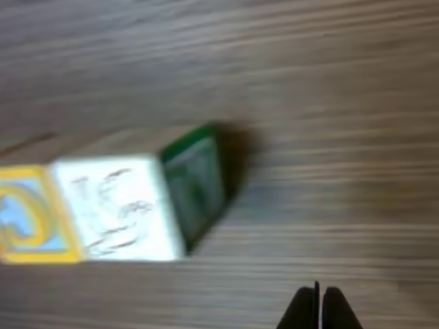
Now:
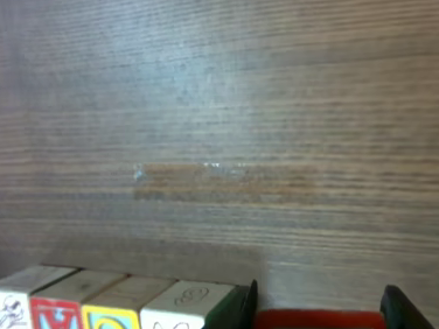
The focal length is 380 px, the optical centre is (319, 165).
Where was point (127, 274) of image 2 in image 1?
[47, 134]
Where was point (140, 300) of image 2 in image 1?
[56, 153]
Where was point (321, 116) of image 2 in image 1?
out of view
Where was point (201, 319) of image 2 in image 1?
[149, 159]
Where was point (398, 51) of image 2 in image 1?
out of view
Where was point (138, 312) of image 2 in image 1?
[49, 166]
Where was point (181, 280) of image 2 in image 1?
[127, 128]
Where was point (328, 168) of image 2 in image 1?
out of view
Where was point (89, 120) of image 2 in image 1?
out of view
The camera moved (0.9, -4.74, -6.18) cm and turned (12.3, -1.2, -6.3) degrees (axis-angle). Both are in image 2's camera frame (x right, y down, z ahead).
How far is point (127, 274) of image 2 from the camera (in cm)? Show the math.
Match in image 1: (47, 134)
Lens distortion: small
Corrected for the turn = (47, 134) rotated by (-12.3, 1.2, 6.3) degrees = (60, 187)
Disparity in y = 187 - 274 = -87 px
Pixels from centre = 187 - 165 = 22 px
Depth = (focal length * move down - pixels from centre * move ahead) / disparity = (380 * (-4.74) - 22 * (-6.18)) / (-87) = (-1801.2 - (-135.96)) / (-87) = -1665.24 / (-87) = 19.1 cm
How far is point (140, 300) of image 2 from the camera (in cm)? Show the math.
Match in image 1: (56, 153)
Lens distortion: small
Corrected for the turn = (56, 153) rotated by (-12.3, 1.2, 6.3) degrees = (64, 206)
Disparity in y = 206 - 300 = -94 px
Pixels from centre = 206 - 165 = 41 px
Depth = (focal length * move down - pixels from centre * move ahead) / disparity = (380 * (-4.74) - 41 * (-6.18)) / (-94) = (-1801.2 - (-253.38)) / (-94) = -1547.82 / (-94) = 16.5 cm
